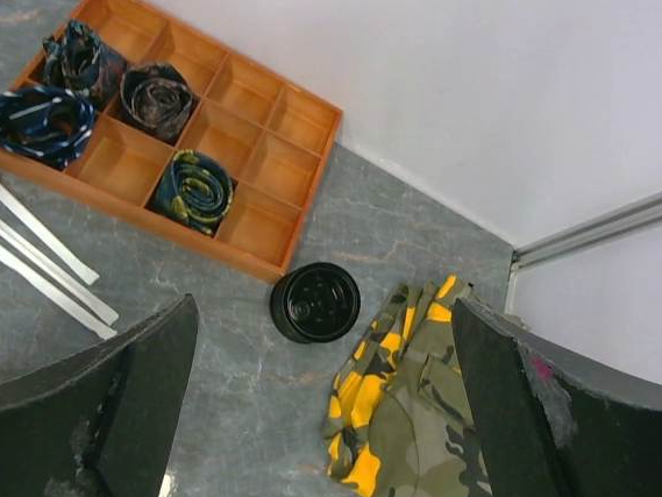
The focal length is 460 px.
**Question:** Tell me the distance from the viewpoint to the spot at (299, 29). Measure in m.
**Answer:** About 0.549 m

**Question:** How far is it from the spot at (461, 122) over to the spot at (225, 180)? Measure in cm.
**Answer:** About 31.3 cm

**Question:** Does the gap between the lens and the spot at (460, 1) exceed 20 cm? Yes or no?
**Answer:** Yes

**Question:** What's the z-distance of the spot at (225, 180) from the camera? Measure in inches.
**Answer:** About 20.5 in

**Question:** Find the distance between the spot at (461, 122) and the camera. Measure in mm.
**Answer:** About 592 mm

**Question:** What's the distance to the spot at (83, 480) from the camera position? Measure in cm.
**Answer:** About 7.9 cm

